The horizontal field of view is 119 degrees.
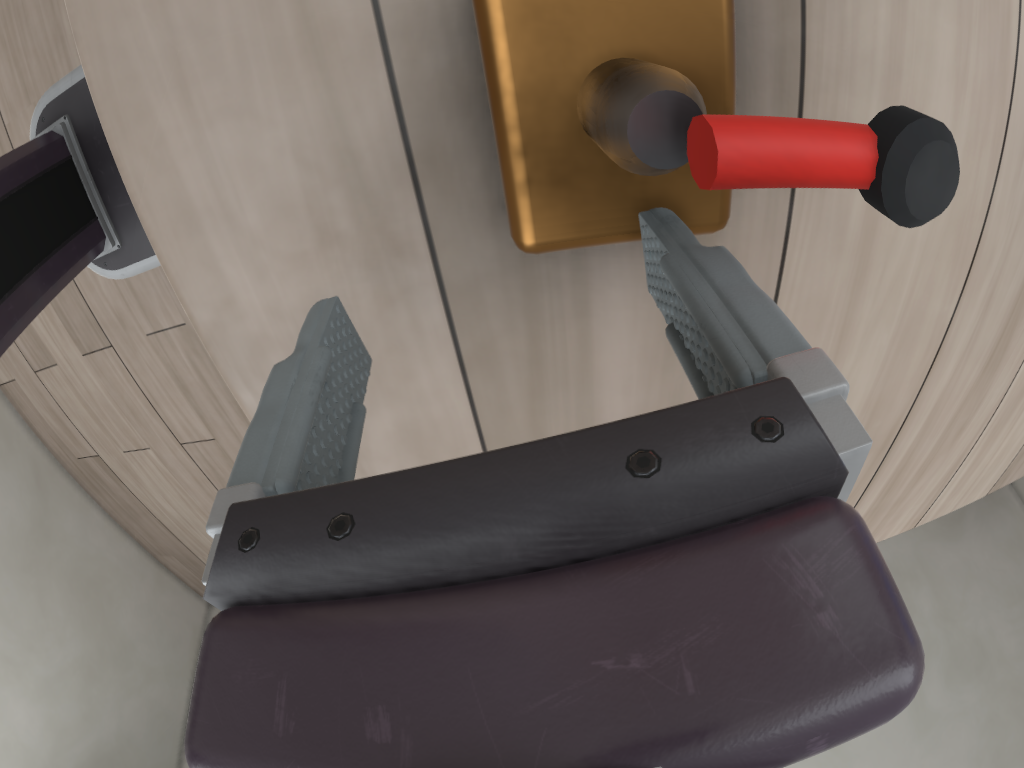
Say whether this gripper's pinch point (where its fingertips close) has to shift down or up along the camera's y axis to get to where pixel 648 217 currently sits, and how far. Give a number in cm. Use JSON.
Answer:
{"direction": "up", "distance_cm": 1.8}

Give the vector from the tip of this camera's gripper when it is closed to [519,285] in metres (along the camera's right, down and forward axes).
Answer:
(0.008, -0.010, 0.045)

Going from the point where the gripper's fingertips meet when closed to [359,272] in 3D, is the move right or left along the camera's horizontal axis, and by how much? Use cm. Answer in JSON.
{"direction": "left", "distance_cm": 5.5}

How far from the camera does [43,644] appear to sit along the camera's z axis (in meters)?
1.036

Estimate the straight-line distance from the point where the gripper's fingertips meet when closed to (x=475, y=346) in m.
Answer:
0.066

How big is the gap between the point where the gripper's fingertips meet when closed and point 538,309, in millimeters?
56

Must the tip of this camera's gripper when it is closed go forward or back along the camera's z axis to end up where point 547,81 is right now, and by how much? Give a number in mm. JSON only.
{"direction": "back", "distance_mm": 28}

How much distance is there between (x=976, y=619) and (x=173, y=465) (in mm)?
3495

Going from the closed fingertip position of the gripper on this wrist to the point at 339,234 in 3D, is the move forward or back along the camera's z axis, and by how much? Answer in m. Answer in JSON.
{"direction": "forward", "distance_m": 0.023}

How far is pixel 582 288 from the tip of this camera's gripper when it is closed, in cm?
6.0

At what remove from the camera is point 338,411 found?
5.06 inches

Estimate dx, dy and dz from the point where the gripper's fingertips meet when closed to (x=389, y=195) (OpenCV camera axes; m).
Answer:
(-0.039, -0.039, 0.015)

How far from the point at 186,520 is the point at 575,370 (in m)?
1.996

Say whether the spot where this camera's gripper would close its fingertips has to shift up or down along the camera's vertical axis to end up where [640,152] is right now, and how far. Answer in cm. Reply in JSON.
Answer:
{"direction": "up", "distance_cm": 2.5}

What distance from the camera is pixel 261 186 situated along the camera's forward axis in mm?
157

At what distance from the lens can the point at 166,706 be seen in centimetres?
155.6

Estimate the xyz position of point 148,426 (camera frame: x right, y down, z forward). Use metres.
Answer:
(-1.158, 0.135, 1.273)

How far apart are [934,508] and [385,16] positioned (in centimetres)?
64.0

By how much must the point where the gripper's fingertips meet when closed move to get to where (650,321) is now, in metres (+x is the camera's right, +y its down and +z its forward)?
(0.067, 0.002, 0.061)

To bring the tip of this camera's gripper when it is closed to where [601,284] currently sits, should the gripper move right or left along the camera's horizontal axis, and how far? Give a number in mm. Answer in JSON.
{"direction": "right", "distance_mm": 42}
